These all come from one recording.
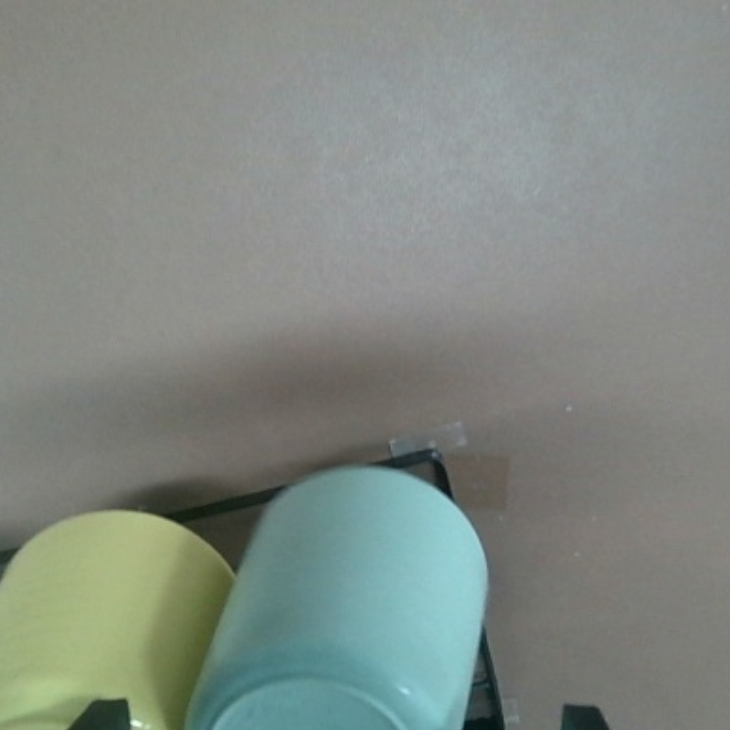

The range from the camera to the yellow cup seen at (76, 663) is 168 mm.
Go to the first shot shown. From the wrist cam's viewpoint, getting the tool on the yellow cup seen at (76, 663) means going up.
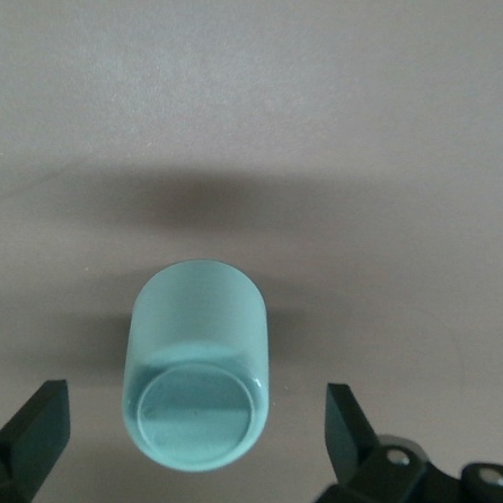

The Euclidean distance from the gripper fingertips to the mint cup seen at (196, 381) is 9 mm.
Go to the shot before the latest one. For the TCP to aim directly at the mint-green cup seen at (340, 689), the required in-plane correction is 2 mm left and 12 mm up.
